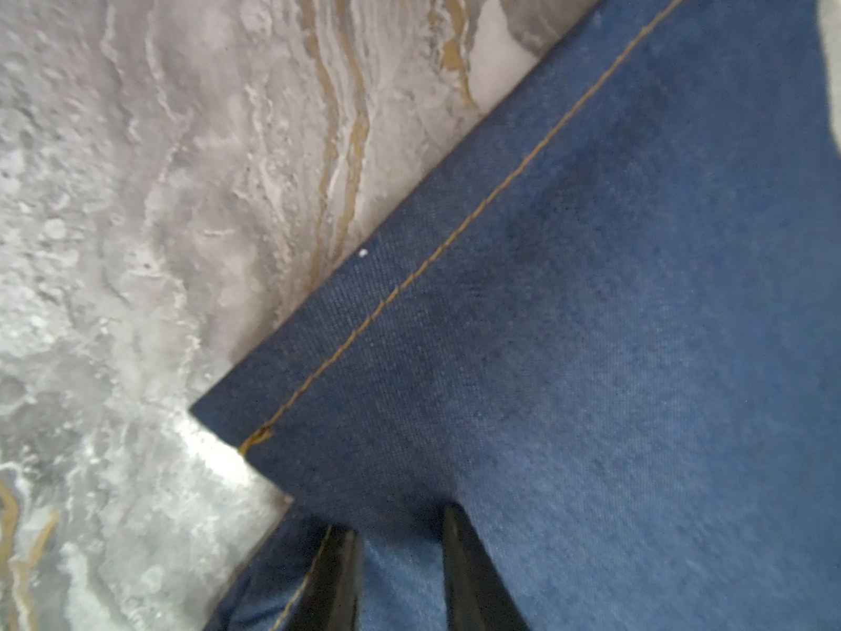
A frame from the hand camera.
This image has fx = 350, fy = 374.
wrist view, fingers at the denim seen at <609, 349>, up or down?
(a) up
(b) down
a
How far is it, along the gripper's heading, from the fingertips to the denim seen at <609, 349>?
(a) 0.8 in
(b) 1.6 in
a
how much left or right till im lined up with the denim seen at <609, 349>
(a) 2.2 in left
(b) 2.2 in right
b
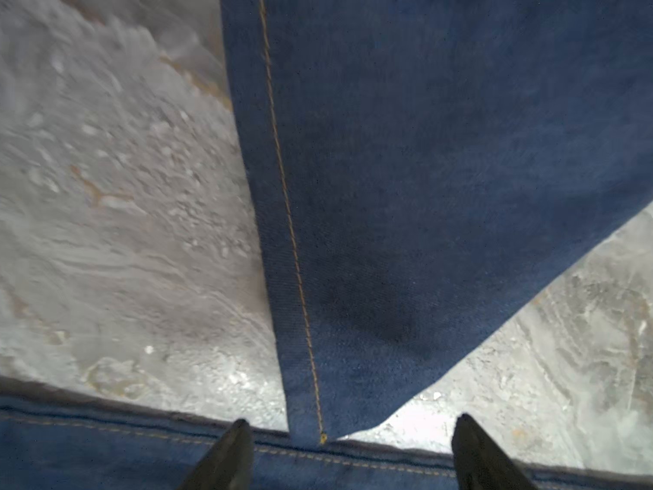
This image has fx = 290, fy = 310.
wrist view, fingers at the denim seen at <36, 459>, up or down?
(a) up
(b) down
b
How far is it, along the gripper's heading, from the fingertips to the denim seen at <36, 459>?
0.5 in
how much left or right till im lined up with the denim seen at <36, 459>
(a) 5.0 in left
(b) 5.0 in right
a
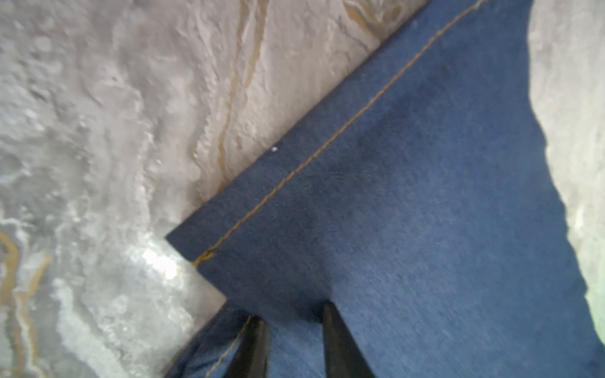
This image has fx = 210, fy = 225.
wrist view, fingers at the denim seen at <414, 229>, up or down?
(a) up
(b) down
a
How far is it, along the gripper's heading, from the fingertips to the denim seen at <414, 229>?
(a) 0.7 in
(b) 2.9 in
(c) 1.4 in
(d) 0.3 in
a
how much left or right till im lined up with the denim seen at <414, 229>
(a) 2.2 in right
(b) 2.2 in left
a
